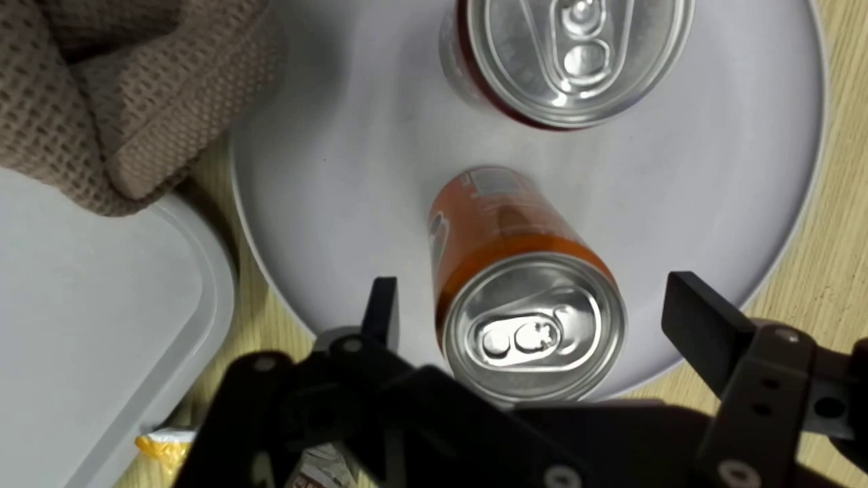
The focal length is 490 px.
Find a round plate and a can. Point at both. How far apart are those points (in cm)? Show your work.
Round plate: at (679, 184), depth: about 23.9 cm
Can: at (529, 309), depth: about 14.3 cm
Offset in the image plane: about 10.2 cm
Depth offset = 23.9 - 14.3 = 9.6 cm
Distance = sqrt(offset in the image plane^2 + depth offset^2) = sqrt(10.2^2 + 9.6^2) = 14.0 cm
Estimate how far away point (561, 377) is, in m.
0.151
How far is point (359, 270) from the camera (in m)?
0.244
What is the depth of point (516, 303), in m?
0.142
